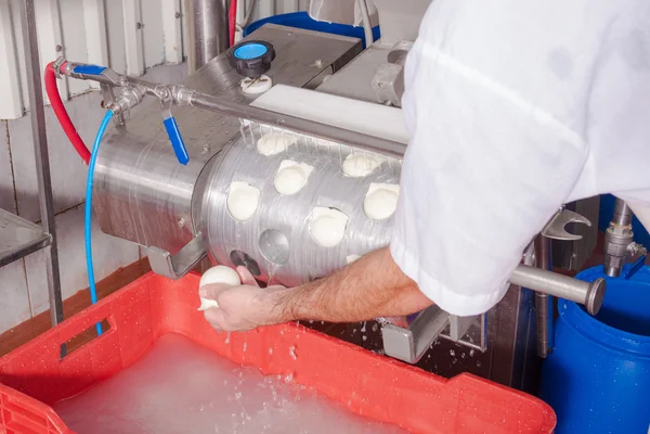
The depth offset of the blue plastic container seen at (x=311, y=25) relative to the metal pipe seen at (x=247, y=111) is 1.10 metres.
The distance from the camera to the metal cylinder with holes seen at (x=288, y=213) exceeds that to point (x=507, y=218) by 0.47 metres.
The depth of the red hose seen at (x=63, y=113) is 2.24 metres.
